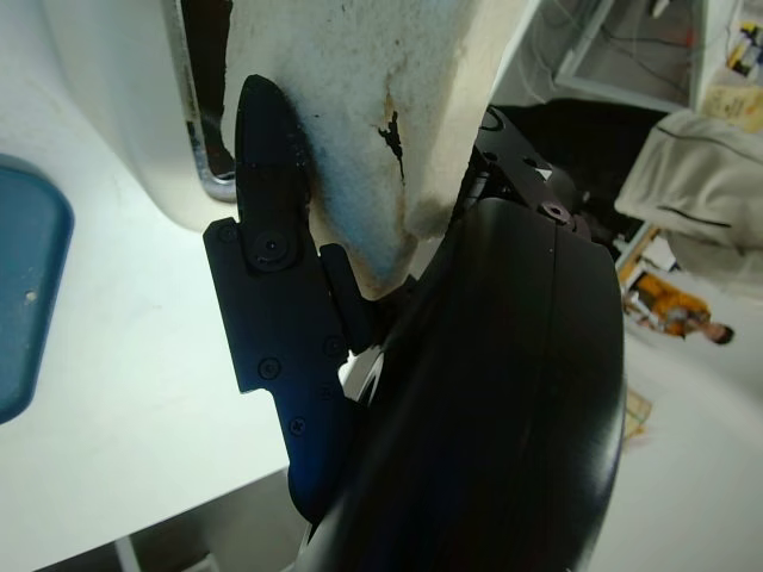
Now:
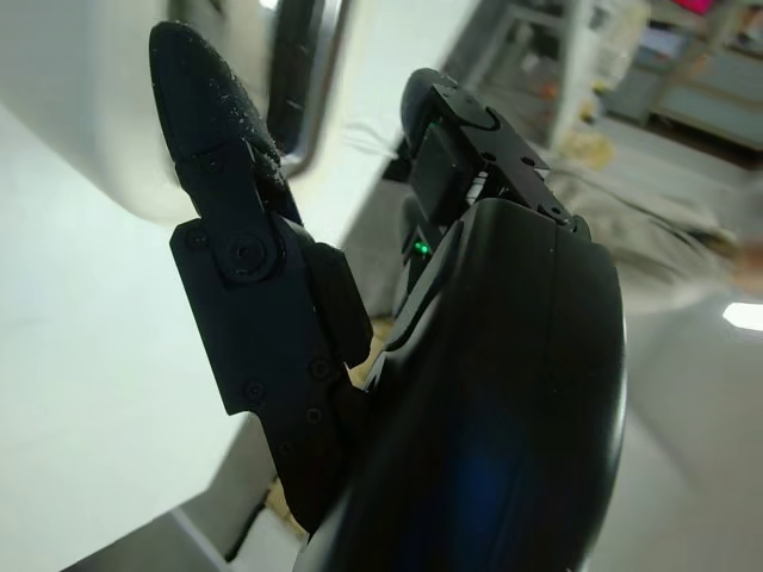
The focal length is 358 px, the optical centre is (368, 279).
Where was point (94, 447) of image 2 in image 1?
[203, 412]
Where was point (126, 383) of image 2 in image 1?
[225, 361]
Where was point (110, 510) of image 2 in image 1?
[219, 466]
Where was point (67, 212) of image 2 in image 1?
[165, 222]
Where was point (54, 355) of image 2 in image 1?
[166, 337]
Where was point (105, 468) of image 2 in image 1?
[213, 431]
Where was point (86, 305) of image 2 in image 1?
[187, 297]
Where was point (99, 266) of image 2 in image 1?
[195, 265]
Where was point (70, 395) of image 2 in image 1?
[181, 369]
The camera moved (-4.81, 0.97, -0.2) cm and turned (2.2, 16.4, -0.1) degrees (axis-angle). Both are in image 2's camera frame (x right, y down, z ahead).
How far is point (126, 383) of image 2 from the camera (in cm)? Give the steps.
Match in image 1: (225, 361)
Lens distortion: small
With the camera's turn undone = (225, 361) rotated by (-2.2, -16.4, 0.1) degrees = (84, 392)
Shift in x = 84 - 126 = -42 px
Pixels from centre = 84 - 368 = -284 px
Depth = (focal length × move right - pixels from centre × move ahead) / shift = (358 × (-4.81) - (-284) × (-0.2)) / (-42) = (-1721.98 - 56.8) / (-42) = -1778.78 / (-42) = 42.4 cm
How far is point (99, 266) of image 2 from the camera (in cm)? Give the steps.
Match in image 1: (195, 265)
Lens distortion: small
With the camera's turn undone = (195, 265) rotated by (-2.2, -16.4, 0.1) degrees = (44, 277)
Shift in x = 44 - 99 = -55 px
Pixels from centre = 44 - 368 = -324 px
Depth = (focal length × move right - pixels from centre × move ahead) / shift = (358 × (-4.81) - (-324) × (-0.2)) / (-55) = (-1721.98 - 64.8) / (-55) = -1786.78 / (-55) = 32.5 cm
